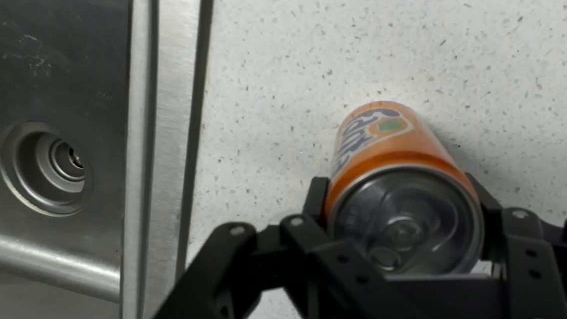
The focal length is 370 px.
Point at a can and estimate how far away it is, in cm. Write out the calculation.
Location: (402, 210)
Edges: (329, 187), (473, 187)
Size in the image = 473 - 329 = 144 px
Real size ~ 5.1 cm
Distance from the camera = focal length * real size / size in the image = 370 * 5.1 / 144 = 13.1 cm
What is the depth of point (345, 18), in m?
0.20
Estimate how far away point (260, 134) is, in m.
0.23
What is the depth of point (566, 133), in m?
0.21
